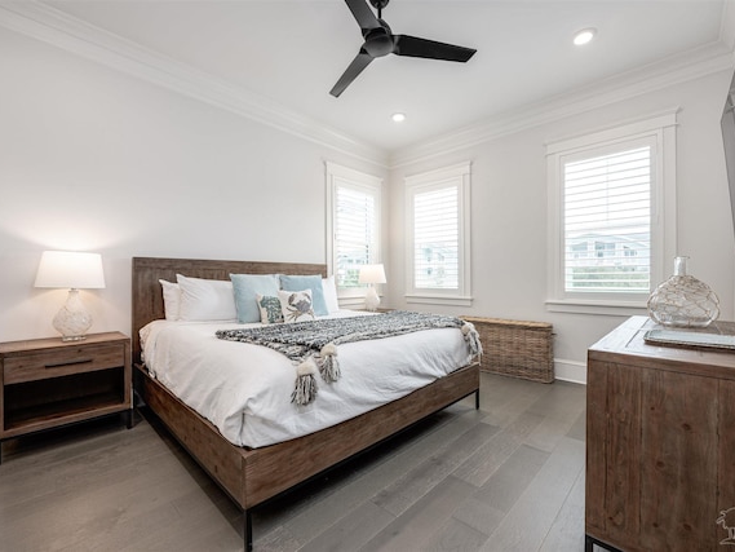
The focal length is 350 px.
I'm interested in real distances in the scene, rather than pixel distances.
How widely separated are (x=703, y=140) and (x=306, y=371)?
3669 mm

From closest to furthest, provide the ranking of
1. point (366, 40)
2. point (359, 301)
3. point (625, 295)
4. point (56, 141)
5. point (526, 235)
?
point (366, 40) → point (56, 141) → point (625, 295) → point (526, 235) → point (359, 301)

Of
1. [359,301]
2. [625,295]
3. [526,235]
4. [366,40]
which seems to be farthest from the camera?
[359,301]

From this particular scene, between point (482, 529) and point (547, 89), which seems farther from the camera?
point (547, 89)

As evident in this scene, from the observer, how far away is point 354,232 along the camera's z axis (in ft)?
15.7

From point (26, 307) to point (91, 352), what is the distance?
0.61m

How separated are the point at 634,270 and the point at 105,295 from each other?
4564 mm

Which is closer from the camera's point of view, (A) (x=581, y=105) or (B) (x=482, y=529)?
(B) (x=482, y=529)

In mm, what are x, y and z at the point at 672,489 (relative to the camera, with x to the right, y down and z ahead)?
(975, 681, 1087)

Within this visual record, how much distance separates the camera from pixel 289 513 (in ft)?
5.27

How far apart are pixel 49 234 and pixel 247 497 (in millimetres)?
2479

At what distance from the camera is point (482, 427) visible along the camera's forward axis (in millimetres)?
2489

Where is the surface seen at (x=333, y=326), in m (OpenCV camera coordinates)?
(-0.24, 0.36, 2.49)

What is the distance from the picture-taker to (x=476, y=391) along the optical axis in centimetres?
281

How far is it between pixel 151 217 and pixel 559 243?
3.92m

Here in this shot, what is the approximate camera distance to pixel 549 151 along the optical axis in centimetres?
365

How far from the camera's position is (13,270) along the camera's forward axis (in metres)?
2.45

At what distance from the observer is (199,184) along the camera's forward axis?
10.9ft

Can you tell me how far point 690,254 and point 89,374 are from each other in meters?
4.99

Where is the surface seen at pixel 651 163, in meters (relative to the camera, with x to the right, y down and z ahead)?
(2.55, -1.01, 3.06)

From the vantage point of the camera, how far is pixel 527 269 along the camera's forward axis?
3.83m

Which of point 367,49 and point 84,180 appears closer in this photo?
point 367,49

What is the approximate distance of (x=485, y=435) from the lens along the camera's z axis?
2365mm
